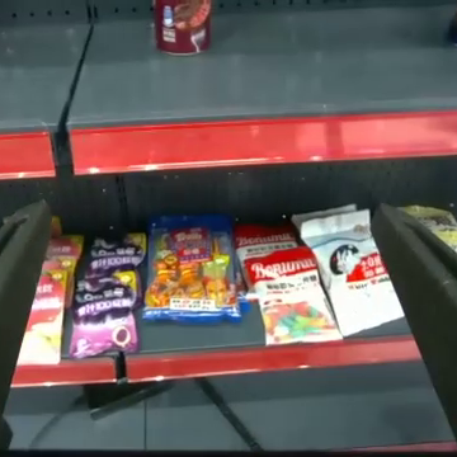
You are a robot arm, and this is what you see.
(1) The snack bags width? Reply in plain English.
Solution: From the image, the width of the snack bags is estimated at 0.148 m.
(2) In this picture, how far from the camera is the snack bags? Reply in plain English.
Solution: Looking through the camera, the snack bags is about 0.742 m away.
